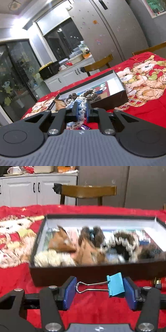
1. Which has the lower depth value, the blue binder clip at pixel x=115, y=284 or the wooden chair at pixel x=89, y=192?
The blue binder clip
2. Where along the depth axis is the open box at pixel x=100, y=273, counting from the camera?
~22.9 centimetres
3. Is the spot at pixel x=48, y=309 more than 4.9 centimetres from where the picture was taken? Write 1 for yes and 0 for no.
1
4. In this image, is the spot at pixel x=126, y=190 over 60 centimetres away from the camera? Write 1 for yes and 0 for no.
1
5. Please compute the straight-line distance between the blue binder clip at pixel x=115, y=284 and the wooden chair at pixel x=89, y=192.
~101.4 centimetres
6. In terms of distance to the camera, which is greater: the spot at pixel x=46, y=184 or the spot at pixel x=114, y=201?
The spot at pixel x=46, y=184
